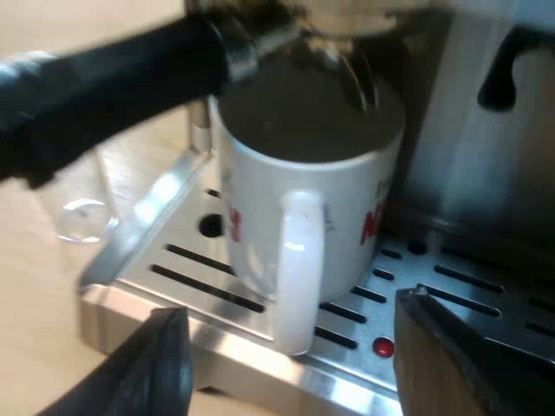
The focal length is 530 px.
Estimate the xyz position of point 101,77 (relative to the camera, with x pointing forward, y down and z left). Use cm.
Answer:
(14.6, -3.8, 5.0)

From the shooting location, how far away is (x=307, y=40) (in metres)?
0.188

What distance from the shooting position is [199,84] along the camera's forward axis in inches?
6.42

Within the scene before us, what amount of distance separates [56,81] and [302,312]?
11.0 cm

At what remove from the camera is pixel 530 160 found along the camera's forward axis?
254 millimetres

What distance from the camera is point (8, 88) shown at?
138 mm

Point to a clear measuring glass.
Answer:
[82, 217]

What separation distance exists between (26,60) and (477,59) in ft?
0.569

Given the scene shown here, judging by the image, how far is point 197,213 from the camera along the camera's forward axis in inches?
11.99

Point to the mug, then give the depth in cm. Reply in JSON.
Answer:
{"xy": [304, 208], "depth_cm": 19.8}

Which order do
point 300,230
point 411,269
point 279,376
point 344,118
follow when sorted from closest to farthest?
point 300,230, point 344,118, point 279,376, point 411,269

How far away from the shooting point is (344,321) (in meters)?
0.262

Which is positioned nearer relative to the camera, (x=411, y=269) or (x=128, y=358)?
(x=128, y=358)

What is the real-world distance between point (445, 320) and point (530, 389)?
0.027 m

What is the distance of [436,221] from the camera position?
30.0cm

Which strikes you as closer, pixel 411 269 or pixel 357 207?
pixel 357 207

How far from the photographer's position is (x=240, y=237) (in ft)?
0.797

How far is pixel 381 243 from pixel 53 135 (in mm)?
197

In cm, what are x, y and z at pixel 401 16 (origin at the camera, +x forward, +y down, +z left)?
(17.2, -6.5, -3.7)

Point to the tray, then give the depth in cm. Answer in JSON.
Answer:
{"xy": [486, 287], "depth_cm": 28.2}
